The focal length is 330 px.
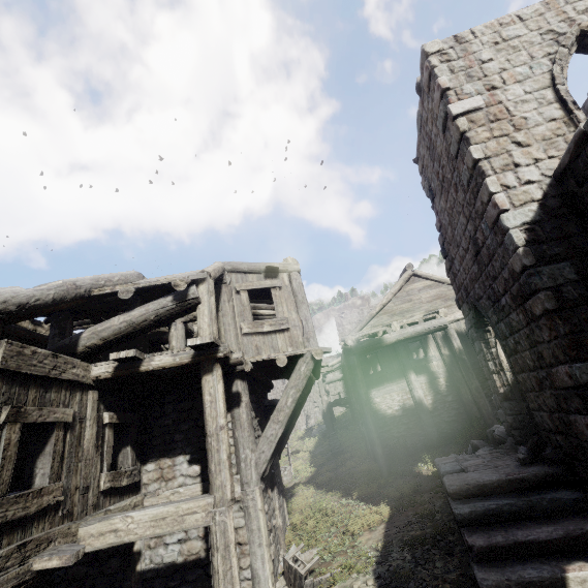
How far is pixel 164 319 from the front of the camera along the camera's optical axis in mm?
7232

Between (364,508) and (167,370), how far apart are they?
809cm

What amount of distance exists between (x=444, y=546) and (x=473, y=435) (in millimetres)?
7276

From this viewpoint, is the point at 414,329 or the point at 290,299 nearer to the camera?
the point at 290,299

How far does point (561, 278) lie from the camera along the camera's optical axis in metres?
5.51

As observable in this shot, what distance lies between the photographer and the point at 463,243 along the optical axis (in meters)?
9.03

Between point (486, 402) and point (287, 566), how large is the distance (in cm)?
982

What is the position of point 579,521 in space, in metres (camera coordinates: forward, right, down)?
(5.50, 4.84, 3.84)

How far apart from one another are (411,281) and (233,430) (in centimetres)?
1295

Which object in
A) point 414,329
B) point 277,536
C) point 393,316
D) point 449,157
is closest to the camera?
point 449,157

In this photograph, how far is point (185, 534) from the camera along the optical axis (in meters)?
7.66

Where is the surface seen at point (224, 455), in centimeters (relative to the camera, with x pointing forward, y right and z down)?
(625, -126, 296)

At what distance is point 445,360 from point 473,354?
1.50m

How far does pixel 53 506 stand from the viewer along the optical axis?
5.49 meters

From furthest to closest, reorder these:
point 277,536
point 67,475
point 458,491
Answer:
point 277,536
point 458,491
point 67,475

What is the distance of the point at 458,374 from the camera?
1560 centimetres

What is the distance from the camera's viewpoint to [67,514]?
18.8 feet

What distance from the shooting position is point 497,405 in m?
10.2

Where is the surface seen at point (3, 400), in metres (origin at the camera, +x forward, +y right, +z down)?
(4.89, -4.07, 1.49)

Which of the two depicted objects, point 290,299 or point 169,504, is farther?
point 290,299

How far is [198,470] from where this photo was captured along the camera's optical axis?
808 cm

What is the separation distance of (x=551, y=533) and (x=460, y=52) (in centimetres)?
997

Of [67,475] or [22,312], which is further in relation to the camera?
[67,475]
